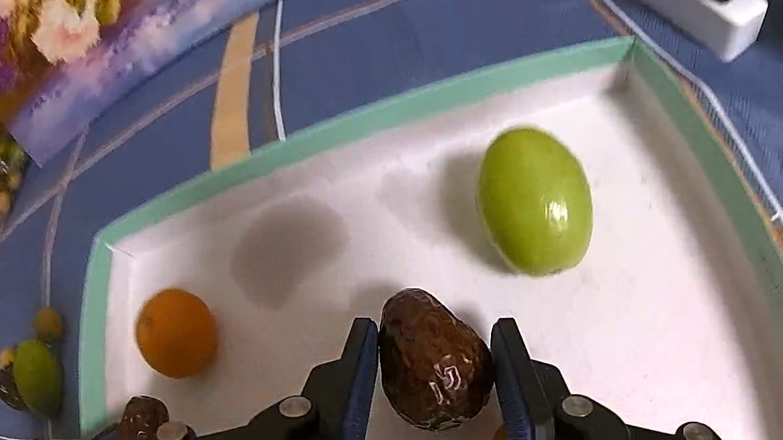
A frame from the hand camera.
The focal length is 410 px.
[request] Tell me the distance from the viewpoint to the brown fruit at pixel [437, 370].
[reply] About 100 millimetres.
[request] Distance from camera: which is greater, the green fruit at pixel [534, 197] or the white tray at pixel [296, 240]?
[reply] The white tray.
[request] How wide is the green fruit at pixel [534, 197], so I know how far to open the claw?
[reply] About 35 millimetres.
